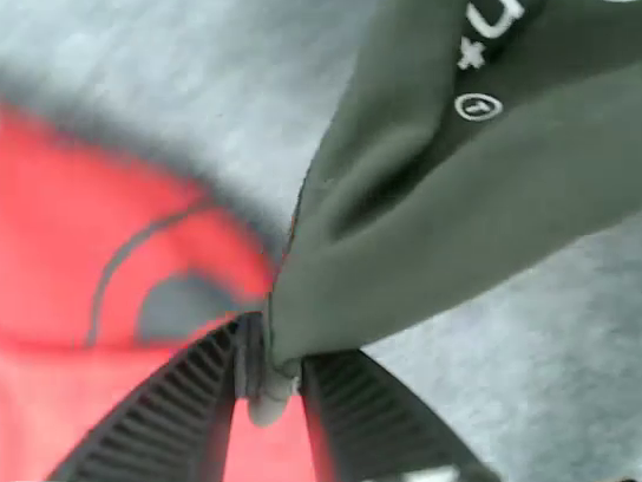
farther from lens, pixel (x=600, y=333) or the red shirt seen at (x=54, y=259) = pixel (x=600, y=333)
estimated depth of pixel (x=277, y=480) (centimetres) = 20.8
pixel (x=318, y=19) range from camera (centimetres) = 18.6
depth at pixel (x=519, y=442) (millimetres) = 238
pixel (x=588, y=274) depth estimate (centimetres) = 21.4
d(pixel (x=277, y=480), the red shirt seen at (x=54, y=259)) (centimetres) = 11.8
